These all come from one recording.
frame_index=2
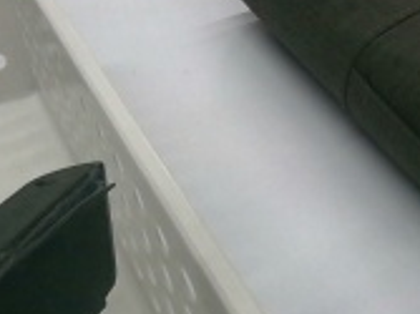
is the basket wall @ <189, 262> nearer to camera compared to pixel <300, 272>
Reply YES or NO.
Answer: YES
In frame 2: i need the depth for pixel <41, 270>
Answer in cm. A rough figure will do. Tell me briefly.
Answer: Close to 7 cm.
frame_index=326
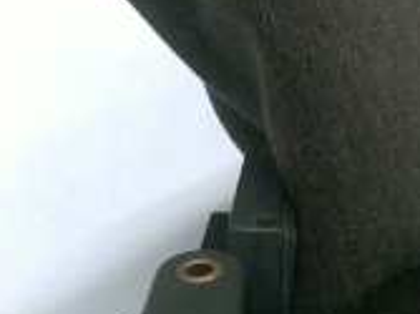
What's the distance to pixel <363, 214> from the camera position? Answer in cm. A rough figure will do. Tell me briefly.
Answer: 8 cm, roughly.
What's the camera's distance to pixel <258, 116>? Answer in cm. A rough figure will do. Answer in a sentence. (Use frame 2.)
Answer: The camera is 28 cm from pixel <258, 116>.
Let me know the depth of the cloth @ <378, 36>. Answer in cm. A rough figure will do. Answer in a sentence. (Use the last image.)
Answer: The cloth @ <378, 36> sits about 8 cm away.
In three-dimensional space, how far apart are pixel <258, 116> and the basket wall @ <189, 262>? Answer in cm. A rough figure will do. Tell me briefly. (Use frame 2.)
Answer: Somewhere around 16 cm.
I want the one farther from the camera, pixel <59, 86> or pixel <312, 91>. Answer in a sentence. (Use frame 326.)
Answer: It would be pixel <59, 86>.
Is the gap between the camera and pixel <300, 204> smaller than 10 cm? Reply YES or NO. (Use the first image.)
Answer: NO
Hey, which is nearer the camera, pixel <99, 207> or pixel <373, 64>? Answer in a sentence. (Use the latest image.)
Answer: Pixel <373, 64> is in front.
